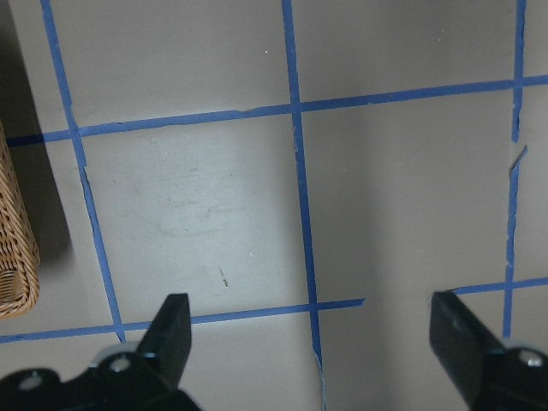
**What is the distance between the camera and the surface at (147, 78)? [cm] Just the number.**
41.9

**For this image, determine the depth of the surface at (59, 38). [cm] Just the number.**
40.7

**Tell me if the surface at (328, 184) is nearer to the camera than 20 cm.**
No

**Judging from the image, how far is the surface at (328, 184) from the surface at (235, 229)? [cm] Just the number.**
11.9

